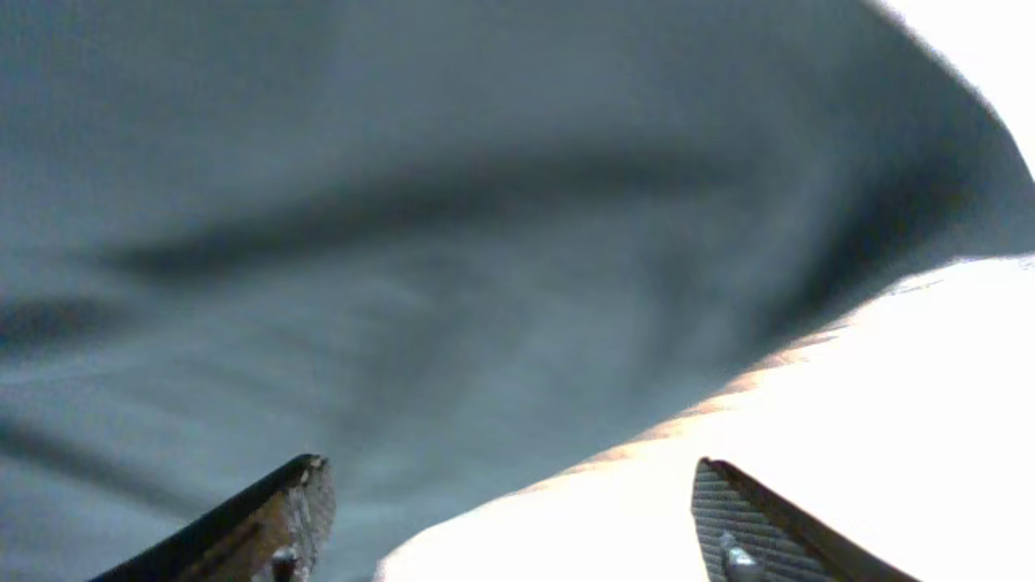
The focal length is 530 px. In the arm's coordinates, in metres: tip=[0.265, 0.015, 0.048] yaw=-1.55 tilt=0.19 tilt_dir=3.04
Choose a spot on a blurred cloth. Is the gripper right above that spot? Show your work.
Blurred cloth: pixel (405, 210)
Where the gripper would land: (519, 284)
Gap right in the picture ≈ -0.030 m
Gap up in the picture ≈ 0.022 m
Picture right, in the arm's axes = (cos(yaw), sin(yaw)) = (cos(-1.55), sin(-1.55)) = (0.021, -1.000)
Picture up, in the arm's axes = (-sin(yaw), cos(yaw)) = (1.000, 0.021)
Move = gap right × picture right + gap up × picture up = -0.030 × (0.021, -1.000) + 0.022 × (1.000, 0.021) = (0.021, 0.030) m
New position = tip + move = (0.265, 0.015) + (0.021, 0.030) = (0.286, 0.045) m
Length of the move = √(0.021² + 0.030²) = 0.037 m
Lined up (within 0.02 m)? 0.037 ≥ 0.02, so no
